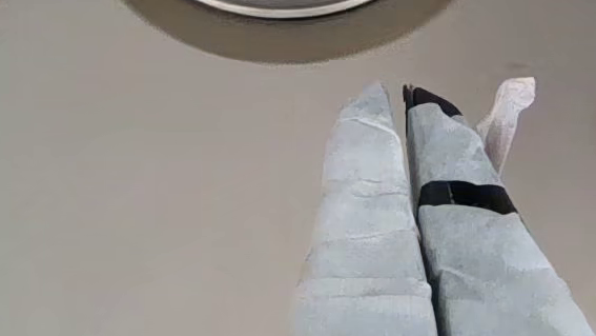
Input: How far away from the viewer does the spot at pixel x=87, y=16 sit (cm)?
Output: 48.8
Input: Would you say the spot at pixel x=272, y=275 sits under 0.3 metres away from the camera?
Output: No.
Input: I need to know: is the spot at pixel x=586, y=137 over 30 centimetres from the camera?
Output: Yes.
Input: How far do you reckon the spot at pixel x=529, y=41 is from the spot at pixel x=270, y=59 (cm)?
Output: 17.9
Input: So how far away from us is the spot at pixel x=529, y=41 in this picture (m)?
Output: 0.455
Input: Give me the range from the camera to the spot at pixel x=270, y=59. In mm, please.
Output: 463
